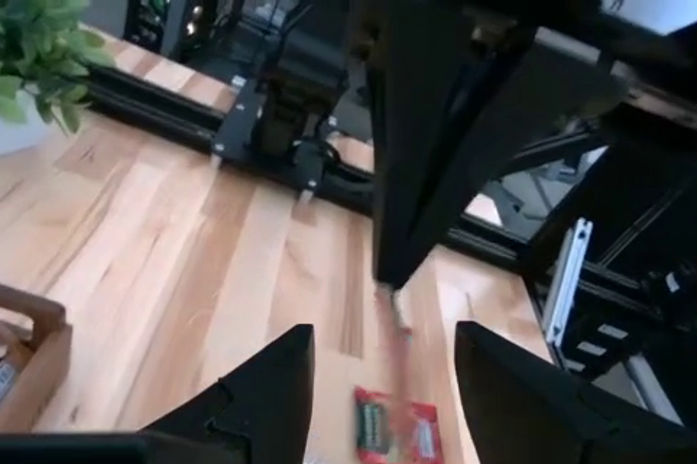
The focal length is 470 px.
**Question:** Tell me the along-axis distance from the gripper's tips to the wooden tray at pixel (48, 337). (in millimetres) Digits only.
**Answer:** 128

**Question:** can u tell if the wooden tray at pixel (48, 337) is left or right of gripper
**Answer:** left

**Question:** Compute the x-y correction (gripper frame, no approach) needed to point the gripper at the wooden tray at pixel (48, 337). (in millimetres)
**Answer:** 173 left, 69 down

